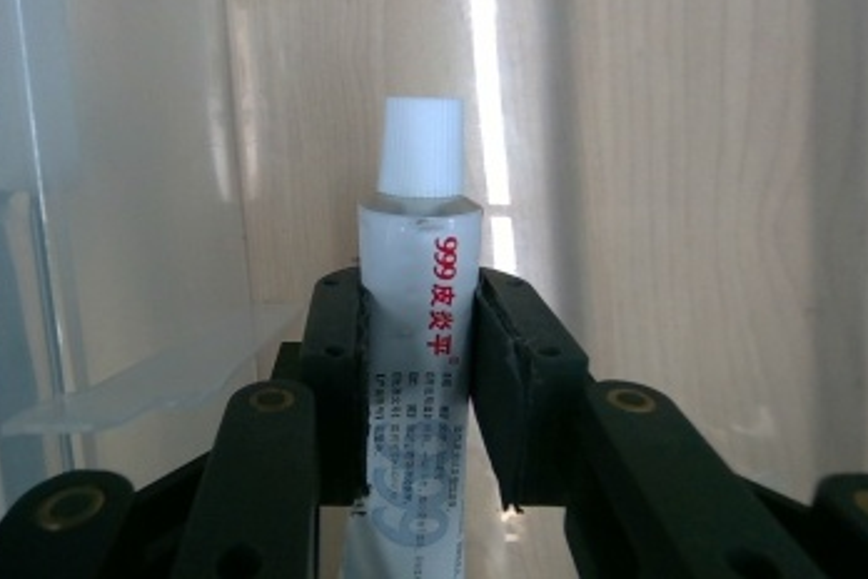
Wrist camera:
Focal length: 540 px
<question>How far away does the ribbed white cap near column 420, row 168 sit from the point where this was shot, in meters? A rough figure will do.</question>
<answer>0.09 m.</answer>
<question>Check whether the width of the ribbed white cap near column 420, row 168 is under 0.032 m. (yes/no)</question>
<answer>Yes.</answer>
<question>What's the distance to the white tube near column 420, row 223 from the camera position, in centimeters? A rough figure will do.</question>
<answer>9 cm.</answer>
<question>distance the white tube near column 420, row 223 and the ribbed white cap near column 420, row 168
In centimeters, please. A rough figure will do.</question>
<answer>1 cm.</answer>
